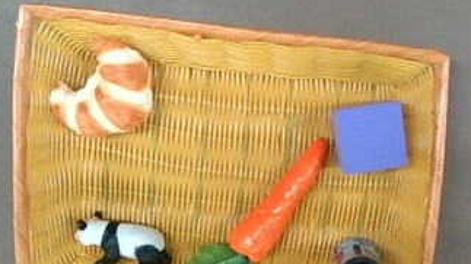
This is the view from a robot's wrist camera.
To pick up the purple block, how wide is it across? 6.3 centimeters
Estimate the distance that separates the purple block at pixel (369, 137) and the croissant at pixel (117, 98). 23.6 centimeters
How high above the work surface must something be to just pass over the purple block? 6.7 centimeters
